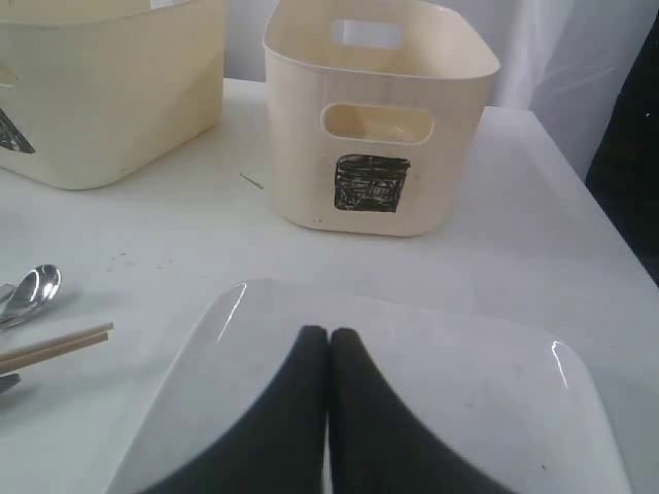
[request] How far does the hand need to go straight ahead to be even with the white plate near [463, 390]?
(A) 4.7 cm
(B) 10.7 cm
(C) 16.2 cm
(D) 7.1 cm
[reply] (C)
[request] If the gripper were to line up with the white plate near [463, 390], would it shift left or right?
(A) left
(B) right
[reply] (B)
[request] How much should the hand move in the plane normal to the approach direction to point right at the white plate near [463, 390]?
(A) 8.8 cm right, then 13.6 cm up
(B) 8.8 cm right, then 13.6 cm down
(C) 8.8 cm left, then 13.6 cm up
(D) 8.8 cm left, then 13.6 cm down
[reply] (B)
